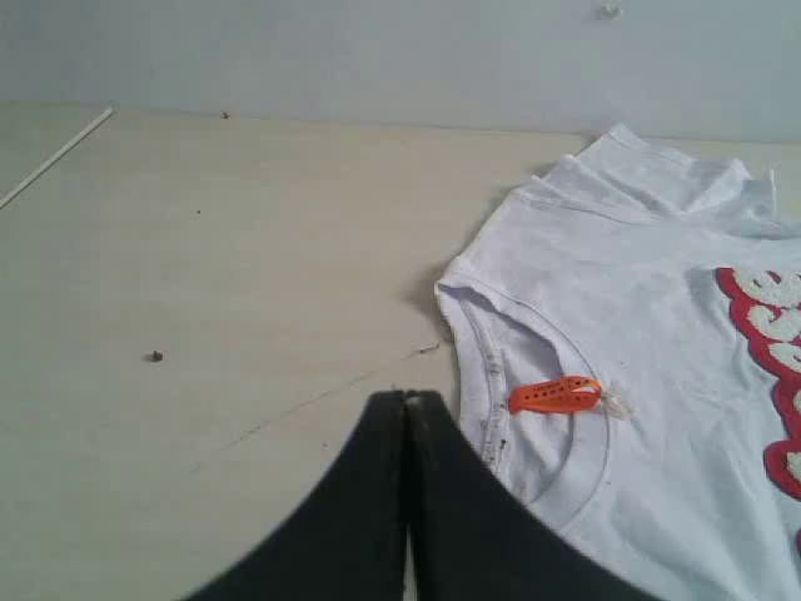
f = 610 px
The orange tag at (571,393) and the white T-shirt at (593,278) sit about 0.13 meters from each other.
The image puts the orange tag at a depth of 0.34 meters.
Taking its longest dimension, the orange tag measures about 0.05 meters.
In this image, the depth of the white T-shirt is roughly 0.45 meters.
